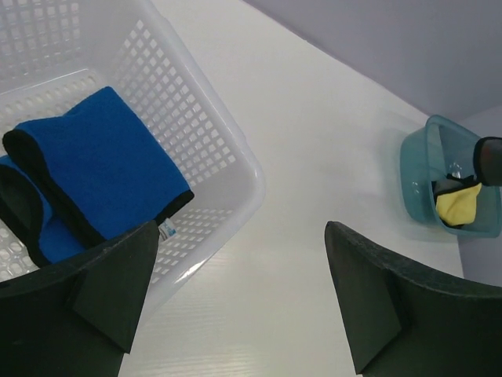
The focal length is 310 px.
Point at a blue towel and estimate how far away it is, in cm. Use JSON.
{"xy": [100, 168], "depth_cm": 29.2}
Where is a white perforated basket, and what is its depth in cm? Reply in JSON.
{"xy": [65, 49], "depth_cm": 30.1}
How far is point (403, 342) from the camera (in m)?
0.074
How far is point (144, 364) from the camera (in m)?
0.307
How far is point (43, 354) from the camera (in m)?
0.070
